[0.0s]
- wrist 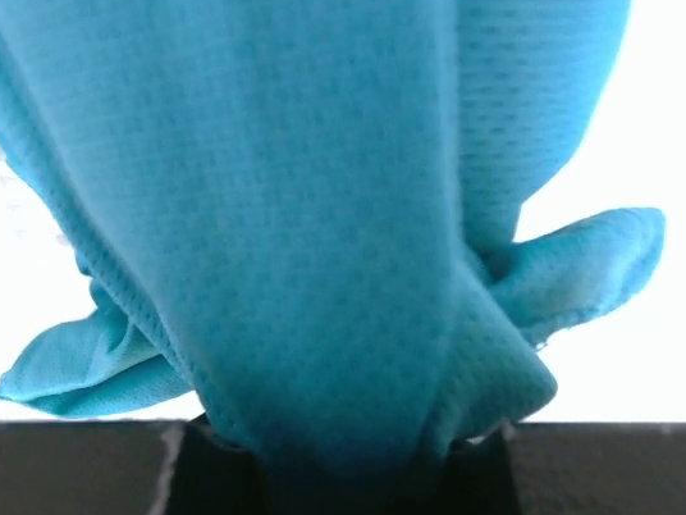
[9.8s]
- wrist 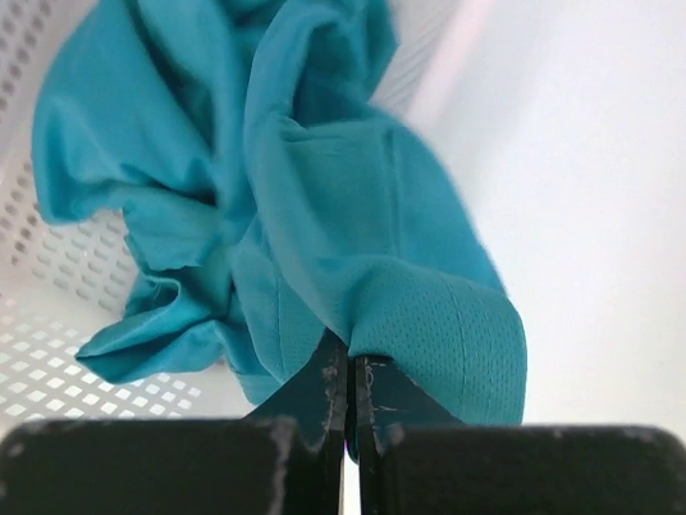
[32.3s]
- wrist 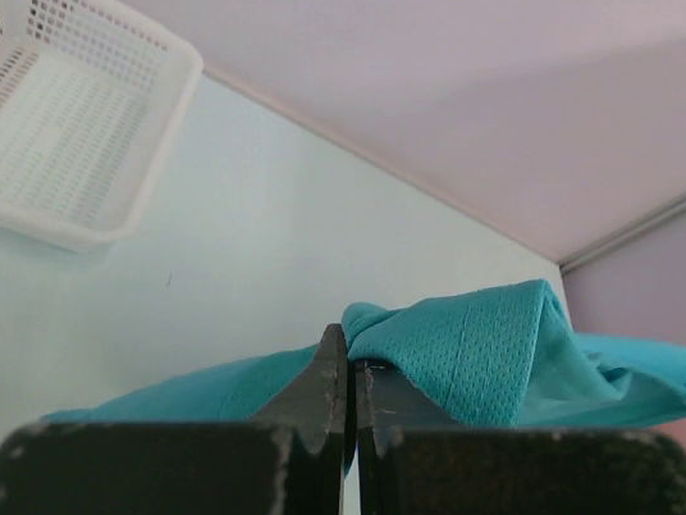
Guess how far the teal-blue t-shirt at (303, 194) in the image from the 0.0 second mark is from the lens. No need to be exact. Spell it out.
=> Six centimetres.
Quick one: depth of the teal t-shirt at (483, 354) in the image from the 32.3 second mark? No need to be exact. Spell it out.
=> Eleven centimetres.
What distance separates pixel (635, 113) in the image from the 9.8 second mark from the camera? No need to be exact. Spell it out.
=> Thirty-two centimetres.
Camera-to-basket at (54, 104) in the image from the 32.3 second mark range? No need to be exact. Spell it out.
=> Sixty-six centimetres.
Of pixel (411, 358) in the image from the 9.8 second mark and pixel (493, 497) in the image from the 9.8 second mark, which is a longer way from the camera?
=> Pixel (411, 358) in the image from the 9.8 second mark.
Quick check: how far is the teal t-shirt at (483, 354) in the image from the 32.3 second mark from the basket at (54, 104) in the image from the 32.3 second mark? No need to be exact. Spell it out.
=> Seventy-one centimetres.
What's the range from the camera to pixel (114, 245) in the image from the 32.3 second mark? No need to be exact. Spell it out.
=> Sixty-two centimetres.
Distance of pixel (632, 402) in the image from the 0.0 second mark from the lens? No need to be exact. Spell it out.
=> Twenty-one centimetres.
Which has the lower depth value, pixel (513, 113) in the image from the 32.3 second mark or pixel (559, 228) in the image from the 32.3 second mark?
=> Pixel (513, 113) in the image from the 32.3 second mark.
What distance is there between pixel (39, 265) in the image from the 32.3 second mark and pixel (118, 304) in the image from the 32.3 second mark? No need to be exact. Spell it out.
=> Nine centimetres.
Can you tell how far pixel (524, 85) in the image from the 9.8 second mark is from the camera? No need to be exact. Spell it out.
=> Thirty-two centimetres.
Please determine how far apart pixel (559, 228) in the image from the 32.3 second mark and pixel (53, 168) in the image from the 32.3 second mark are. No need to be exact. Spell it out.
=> Ninety-nine centimetres.
